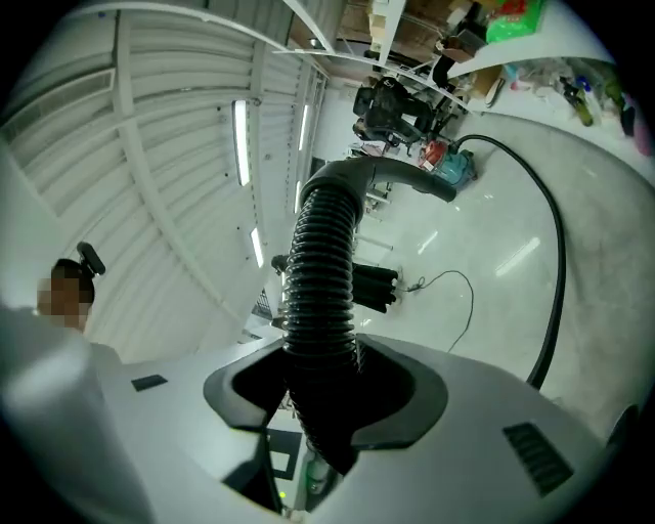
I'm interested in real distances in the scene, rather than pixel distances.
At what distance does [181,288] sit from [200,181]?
5.322 feet

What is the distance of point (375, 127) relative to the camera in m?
1.378

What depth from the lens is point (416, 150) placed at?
218.3cm

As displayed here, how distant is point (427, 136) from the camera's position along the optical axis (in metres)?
1.412

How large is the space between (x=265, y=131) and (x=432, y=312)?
4.096 metres

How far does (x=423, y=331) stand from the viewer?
1128 mm

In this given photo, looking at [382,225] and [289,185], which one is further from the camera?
[289,185]

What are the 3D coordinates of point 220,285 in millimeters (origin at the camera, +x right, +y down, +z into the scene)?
(-2222, 526, 2898)

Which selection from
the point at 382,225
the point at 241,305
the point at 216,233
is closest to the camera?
the point at 216,233

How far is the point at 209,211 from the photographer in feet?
6.814

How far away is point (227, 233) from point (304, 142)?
160.76 inches

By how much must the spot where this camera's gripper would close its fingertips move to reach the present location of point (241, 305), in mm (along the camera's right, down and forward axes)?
(-2397, 1235, 3893)

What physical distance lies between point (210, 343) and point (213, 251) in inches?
84.50

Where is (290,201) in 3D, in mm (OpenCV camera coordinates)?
(-1313, -2184, 5447)

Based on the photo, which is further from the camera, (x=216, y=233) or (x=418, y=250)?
(x=216, y=233)

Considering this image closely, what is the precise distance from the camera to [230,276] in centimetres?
322.6

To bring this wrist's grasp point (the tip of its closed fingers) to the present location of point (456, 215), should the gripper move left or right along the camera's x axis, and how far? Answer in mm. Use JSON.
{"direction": "right", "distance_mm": 1148}

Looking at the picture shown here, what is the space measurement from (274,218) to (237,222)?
193.6 cm

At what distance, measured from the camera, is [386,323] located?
1788 mm

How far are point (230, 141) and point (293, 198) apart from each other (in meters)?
3.490

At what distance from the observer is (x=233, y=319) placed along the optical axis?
3771 mm

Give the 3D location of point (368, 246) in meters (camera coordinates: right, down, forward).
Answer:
(1.074, -0.350, 3.766)

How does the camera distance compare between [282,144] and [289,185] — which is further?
[289,185]

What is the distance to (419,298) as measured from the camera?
1341 mm

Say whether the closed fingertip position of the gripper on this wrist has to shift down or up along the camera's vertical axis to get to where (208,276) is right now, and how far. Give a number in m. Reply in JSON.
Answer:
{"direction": "down", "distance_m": 0.254}

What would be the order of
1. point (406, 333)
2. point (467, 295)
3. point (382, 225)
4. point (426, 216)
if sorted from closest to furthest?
point (467, 295), point (406, 333), point (426, 216), point (382, 225)

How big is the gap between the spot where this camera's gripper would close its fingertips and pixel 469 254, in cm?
130.3
